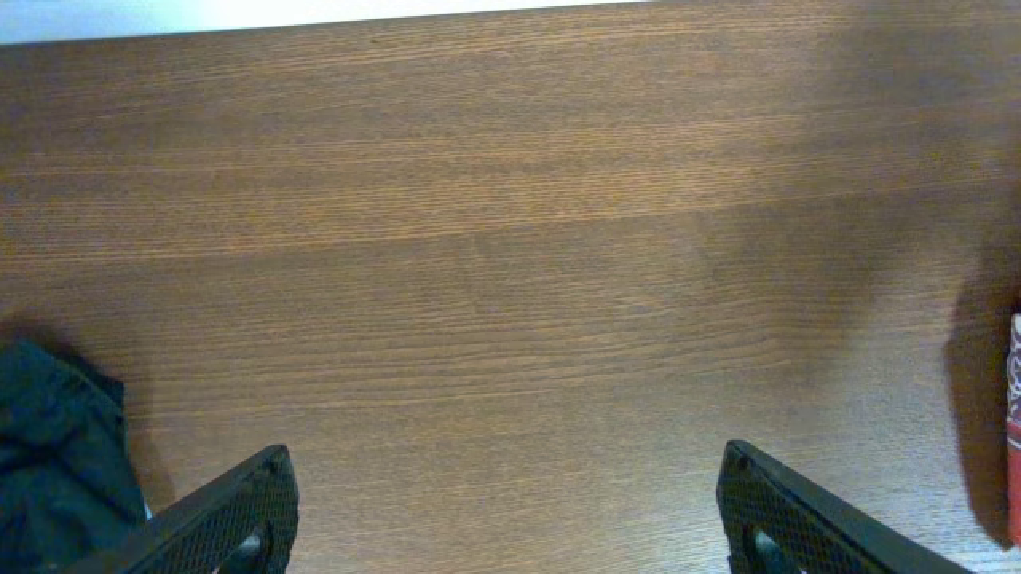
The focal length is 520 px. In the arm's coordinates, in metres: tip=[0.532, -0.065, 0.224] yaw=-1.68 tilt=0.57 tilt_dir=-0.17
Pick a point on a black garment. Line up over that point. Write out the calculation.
Black garment: pixel (72, 507)
Spot straight below the gripper: (495, 384)
Error right in the image: about -0.232 m
Error up in the image: about -0.069 m
Image right, in the arm's axes = (cos(yaw), sin(yaw)) = (cos(-1.68), sin(-1.68)) = (-0.109, -0.994)
Image up, in the arm's axes = (-sin(yaw), cos(yaw)) = (0.994, -0.109)
Move = error right * image right + error up * image up = -0.232 * (-0.109, -0.994) + (-0.069) * (0.994, -0.109) = (-0.043, 0.238) m
New position = tip + move = (0.532, -0.065) + (-0.043, 0.238) = (0.489, 0.173) m
Length of the move = sqrt((-0.043)^2 + 0.238^2) = 0.242 m
Lined up before the move (within 0.02 m)? 0.242 >= 0.02, so no
